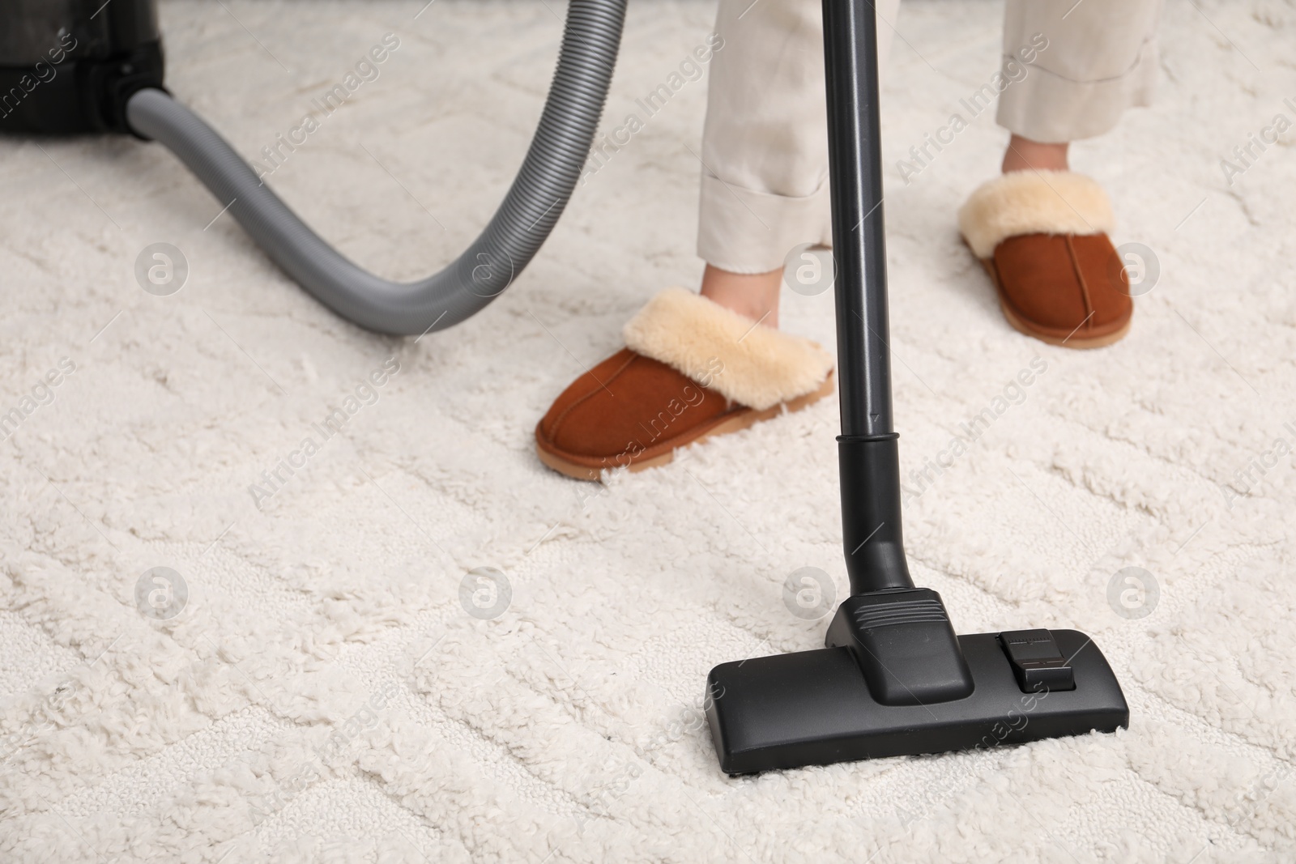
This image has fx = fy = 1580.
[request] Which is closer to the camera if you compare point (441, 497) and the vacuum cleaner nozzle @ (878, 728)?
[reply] The vacuum cleaner nozzle @ (878, 728).
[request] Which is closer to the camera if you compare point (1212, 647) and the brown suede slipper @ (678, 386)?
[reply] Point (1212, 647).
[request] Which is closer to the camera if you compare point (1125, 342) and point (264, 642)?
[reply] Point (264, 642).
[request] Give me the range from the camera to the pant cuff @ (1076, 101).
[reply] 133.2 centimeters.
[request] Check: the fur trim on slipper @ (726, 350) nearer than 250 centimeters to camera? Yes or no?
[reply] Yes.
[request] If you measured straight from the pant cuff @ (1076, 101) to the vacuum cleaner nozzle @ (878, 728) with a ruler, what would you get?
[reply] 63.9 centimeters.
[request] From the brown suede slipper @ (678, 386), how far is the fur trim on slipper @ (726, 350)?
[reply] 4.6 centimeters.
